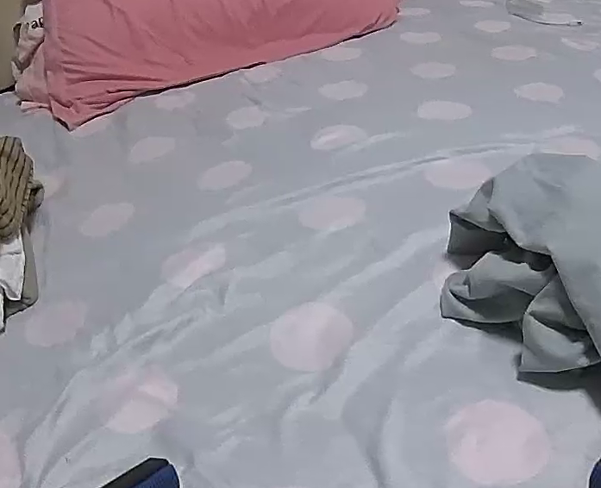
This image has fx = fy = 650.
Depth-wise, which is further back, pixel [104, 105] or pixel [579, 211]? It's pixel [104, 105].
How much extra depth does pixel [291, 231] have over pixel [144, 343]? My estimate is 10.4 cm.
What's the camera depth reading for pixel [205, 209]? It's about 70.8 cm away.
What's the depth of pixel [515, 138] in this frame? 73.1 cm or so.
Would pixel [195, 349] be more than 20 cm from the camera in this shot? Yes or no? yes
